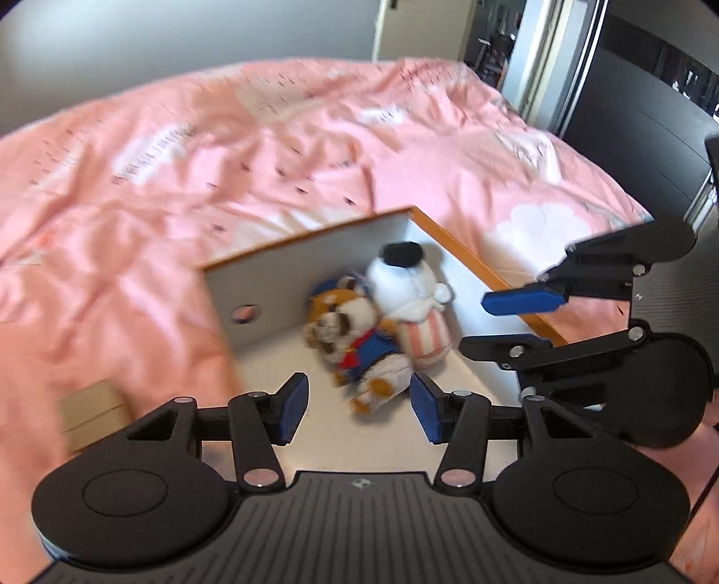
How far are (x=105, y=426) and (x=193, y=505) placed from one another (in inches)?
8.53

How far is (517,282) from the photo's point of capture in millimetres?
327

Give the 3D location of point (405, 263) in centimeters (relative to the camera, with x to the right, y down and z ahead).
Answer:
(3.9, -3.3, 29.4)

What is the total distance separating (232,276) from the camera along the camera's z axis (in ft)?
0.830

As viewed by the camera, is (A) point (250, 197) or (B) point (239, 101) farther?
(B) point (239, 101)

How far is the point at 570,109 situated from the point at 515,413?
82.09 inches

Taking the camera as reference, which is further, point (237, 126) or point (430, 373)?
point (237, 126)

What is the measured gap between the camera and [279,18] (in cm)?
127.7

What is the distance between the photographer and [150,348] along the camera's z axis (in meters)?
0.269

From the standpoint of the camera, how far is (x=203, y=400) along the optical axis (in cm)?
26.5

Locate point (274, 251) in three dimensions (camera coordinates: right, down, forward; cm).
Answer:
(-7.0, -4.0, 26.4)

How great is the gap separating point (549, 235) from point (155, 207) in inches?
20.12

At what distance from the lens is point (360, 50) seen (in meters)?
1.618

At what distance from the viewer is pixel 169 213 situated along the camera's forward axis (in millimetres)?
396

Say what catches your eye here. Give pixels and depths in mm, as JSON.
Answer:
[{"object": "box", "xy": [477, 261], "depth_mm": 276}, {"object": "white toy", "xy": [411, 297], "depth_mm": 296}, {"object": "pink blanket", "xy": [225, 148], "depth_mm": 464}, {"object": "fox toy", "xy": [355, 342], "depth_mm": 287}]

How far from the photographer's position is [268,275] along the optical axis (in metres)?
0.277

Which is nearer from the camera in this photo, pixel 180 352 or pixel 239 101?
pixel 180 352

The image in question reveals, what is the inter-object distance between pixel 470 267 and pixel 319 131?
1.552 ft
